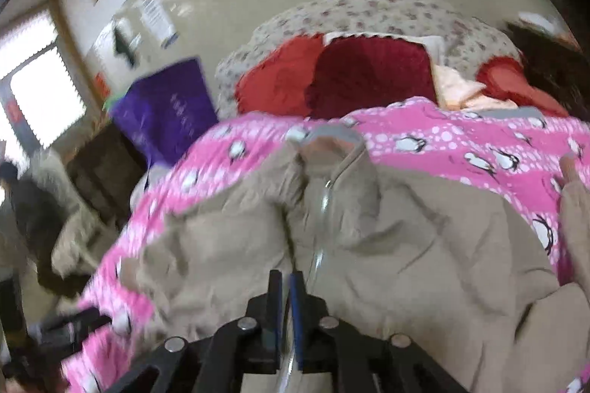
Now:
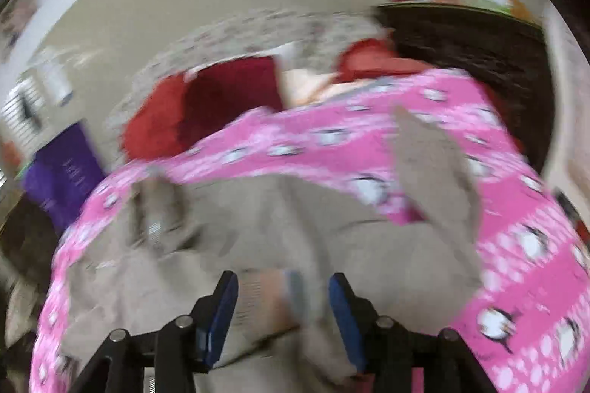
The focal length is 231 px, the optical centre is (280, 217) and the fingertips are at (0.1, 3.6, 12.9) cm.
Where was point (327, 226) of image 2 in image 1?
[520, 266]
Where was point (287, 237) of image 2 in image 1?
[499, 268]
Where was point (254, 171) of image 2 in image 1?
[459, 177]
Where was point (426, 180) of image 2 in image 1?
[586, 245]
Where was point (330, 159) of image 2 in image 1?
[515, 189]
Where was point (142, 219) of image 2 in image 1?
[305, 187]
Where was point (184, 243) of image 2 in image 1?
[374, 235]
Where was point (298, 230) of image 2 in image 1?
[509, 265]
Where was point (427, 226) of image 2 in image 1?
[581, 293]
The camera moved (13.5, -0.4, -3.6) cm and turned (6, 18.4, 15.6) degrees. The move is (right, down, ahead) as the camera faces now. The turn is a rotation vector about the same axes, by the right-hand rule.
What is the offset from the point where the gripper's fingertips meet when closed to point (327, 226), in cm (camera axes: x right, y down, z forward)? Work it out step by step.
Same point in image 1: (520, 266)
Lens distortion: too large to triangulate
Depth ≈ 21.9 cm
Right of the camera ≈ 4.6 cm
Down from the camera ≈ 0.9 cm
Offset = (right, down, depth) - fingertips = (4.6, 0.9, 21.9) - (0.1, 3.6, 12.9) = (4.5, -2.7, 9.0) cm
Between the fingers? no
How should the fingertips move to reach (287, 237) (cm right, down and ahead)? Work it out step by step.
Same point in image 1: (499, 268)
Lens distortion: too large to triangulate
Depth ≈ 20.2 cm
Right of the camera = (x - centre x) · depth / focal length = (287 - 280) · 20.2 / 231 = 0.6 cm
Down from the camera = (y - centre y) · depth / focal length = (237 - 217) · 20.2 / 231 = 1.7 cm
Offset = (right, down, depth) - fingertips = (0.6, 1.7, 20.2) - (0.1, 3.6, 12.9) = (0.5, -1.9, 7.3) cm
Between the fingers? no
